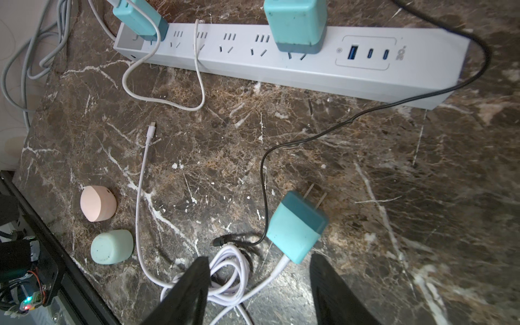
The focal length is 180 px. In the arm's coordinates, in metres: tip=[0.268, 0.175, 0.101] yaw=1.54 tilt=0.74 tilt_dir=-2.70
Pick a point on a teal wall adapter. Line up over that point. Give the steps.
Teal wall adapter: at (296, 228)
Spot straight below the gripper: (289, 239)
Offset right in the picture ~ 0.007 m
Offset up in the picture ~ 0.008 m
Picture right, in the arm's axes = (cos(yaw), sin(yaw)) = (cos(1.54), sin(1.54)) = (0.031, 1.000)
Picture up, in the arm's axes = (-sin(yaw), cos(yaw)) = (-1.000, 0.031)
Move = offset right * picture right + offset up * picture up = 0.007 * (0.031, 1.000) + 0.008 * (-1.000, 0.031) = (-0.008, 0.007) m
Goal = tip + move = (0.268, 0.175) + (-0.008, 0.007) = (0.260, 0.182) m
Length of the move = sqrt((-0.008)**2 + 0.007**2) = 0.011 m
Lined up already (within 0.02 m)? 0.011 < 0.02, so yes
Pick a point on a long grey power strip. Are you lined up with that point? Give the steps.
Long grey power strip: at (282, 61)
Spot straight below the gripper: (289, 239)
Offset right in the picture ~ -0.002 m
Offset up in the picture ~ 0.152 m
Picture right, in the arm's axes = (cos(yaw), sin(yaw)) = (cos(1.54), sin(1.54)) = (0.031, 1.000)
Picture up, in the arm's axes = (-sin(yaw), cos(yaw)) = (-1.000, 0.031)
Move = offset right * picture right + offset up * picture up = -0.002 * (0.031, 1.000) + 0.152 * (-1.000, 0.031) = (-0.152, 0.003) m
Goal = tip + move = (0.268, 0.175) + (-0.152, 0.003) = (0.116, 0.178) m
Length of the move = sqrt((-0.152)**2 + 0.003**2) = 0.152 m
Lined up (within 0.02 m)? 0.152 >= 0.02, so no
